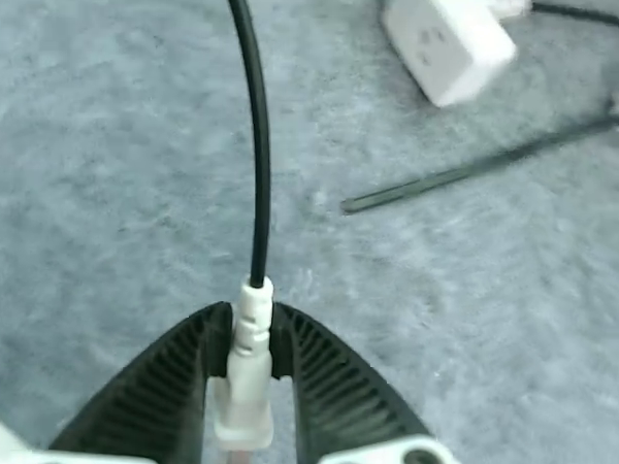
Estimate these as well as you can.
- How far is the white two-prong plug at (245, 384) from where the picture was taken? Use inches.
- 4.6 inches
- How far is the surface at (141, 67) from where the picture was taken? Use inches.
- 8.0 inches
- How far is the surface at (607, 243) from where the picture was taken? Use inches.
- 8.2 inches
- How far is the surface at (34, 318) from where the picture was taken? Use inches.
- 6.6 inches
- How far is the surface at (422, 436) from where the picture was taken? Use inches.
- 3.2 inches
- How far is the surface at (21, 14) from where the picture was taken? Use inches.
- 8.0 inches
